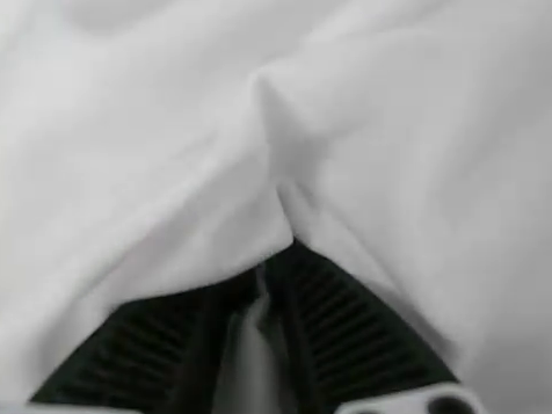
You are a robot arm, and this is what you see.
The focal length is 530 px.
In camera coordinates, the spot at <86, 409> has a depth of 8.6 cm.
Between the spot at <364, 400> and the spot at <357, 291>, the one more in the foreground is the spot at <364, 400>.
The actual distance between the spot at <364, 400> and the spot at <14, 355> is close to 8.9 cm.
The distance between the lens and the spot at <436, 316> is 13.5 cm.
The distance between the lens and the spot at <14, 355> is 13.1 cm.
